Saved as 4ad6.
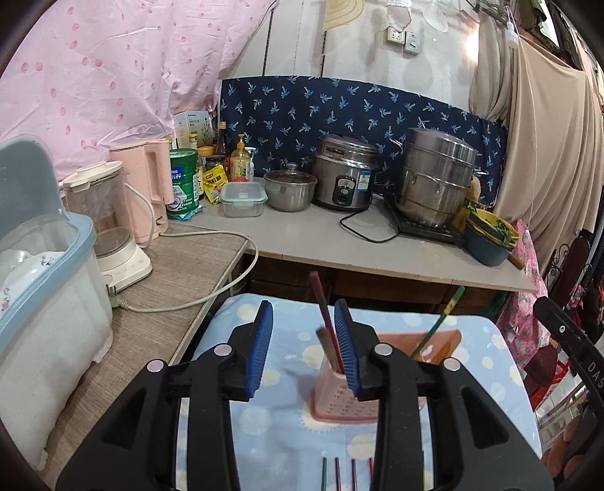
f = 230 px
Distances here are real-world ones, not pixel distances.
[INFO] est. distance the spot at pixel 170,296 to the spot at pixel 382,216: 30.5 inches
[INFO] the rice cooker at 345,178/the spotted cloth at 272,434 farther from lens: the rice cooker
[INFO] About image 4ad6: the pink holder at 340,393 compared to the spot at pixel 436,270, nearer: the pink holder at 340,393
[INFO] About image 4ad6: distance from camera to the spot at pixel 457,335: 9.8 inches
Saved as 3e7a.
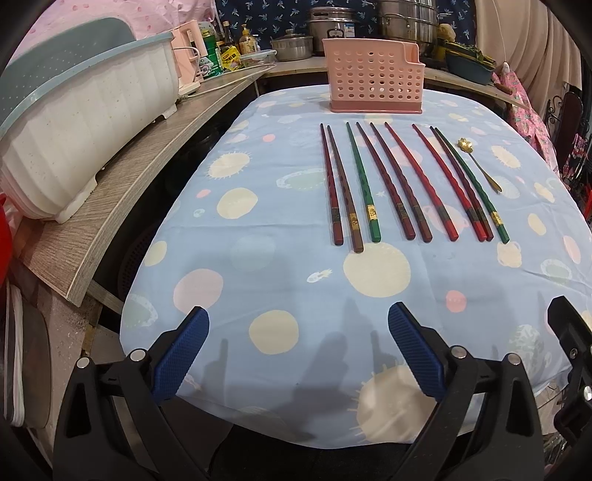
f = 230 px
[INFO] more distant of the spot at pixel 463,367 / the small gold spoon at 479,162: the small gold spoon at 479,162
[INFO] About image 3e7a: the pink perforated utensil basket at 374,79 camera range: 12.2 inches
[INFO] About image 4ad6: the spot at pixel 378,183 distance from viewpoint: 41.3 inches
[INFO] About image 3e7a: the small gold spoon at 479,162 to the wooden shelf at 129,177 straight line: 18.4 inches
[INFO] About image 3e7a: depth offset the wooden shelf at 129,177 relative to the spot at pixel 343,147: -2.9 inches
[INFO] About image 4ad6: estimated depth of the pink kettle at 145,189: 17.3 inches
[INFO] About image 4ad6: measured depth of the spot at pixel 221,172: 32.2 inches
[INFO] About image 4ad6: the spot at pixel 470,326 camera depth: 16.9 inches
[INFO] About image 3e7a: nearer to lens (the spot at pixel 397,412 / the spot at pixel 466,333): the spot at pixel 397,412
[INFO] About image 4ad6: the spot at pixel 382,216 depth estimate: 34.1 inches
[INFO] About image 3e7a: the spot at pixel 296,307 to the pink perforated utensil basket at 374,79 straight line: 15.2 inches
